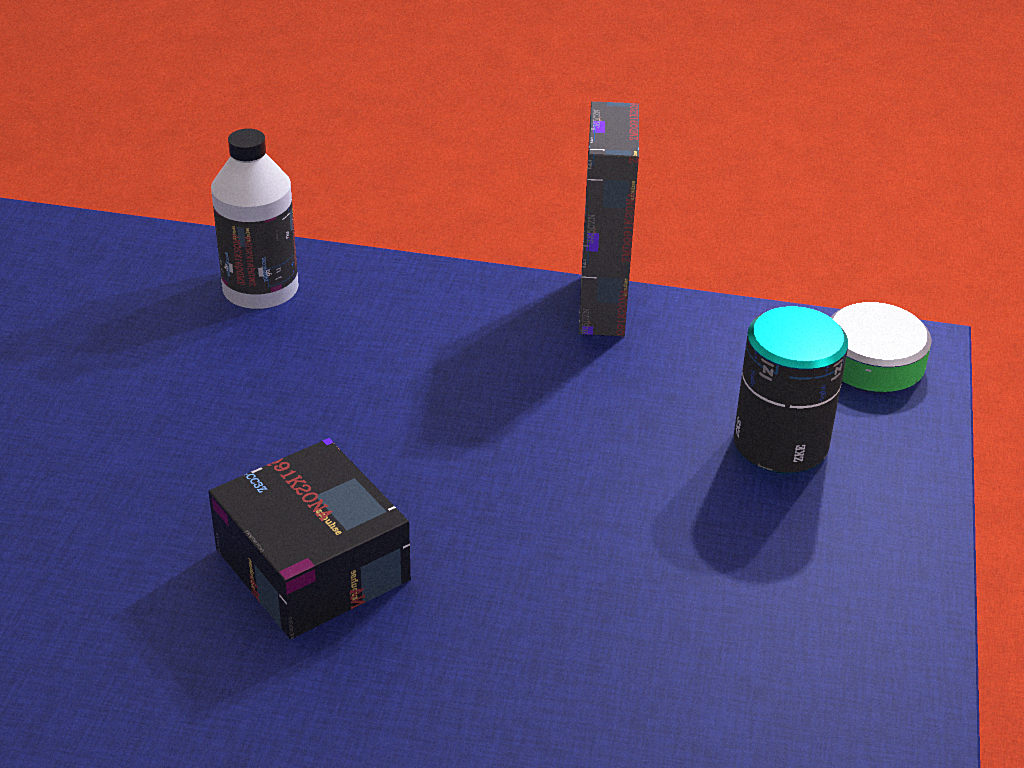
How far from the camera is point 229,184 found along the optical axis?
134.9 cm

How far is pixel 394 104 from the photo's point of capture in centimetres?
323.9

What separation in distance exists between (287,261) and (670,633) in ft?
1.594

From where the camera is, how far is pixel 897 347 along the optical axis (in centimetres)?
133.0

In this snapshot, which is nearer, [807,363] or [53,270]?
[807,363]

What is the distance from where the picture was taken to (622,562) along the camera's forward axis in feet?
3.889

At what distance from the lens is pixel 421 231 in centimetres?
289.7

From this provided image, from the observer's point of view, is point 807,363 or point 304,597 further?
point 807,363

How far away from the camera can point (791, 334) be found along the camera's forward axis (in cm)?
121.7

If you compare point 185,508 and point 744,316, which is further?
point 744,316

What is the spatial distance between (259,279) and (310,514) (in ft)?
1.064

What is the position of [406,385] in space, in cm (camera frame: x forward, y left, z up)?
(133.6, 8.5, -0.1)

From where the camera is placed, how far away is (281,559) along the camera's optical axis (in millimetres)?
1099

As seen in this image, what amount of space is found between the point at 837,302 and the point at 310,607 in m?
1.799

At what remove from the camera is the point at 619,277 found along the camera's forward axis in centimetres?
135.3

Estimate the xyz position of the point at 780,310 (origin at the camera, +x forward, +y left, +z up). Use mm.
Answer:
(1240, -201, 55)

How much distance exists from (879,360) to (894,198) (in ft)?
5.802
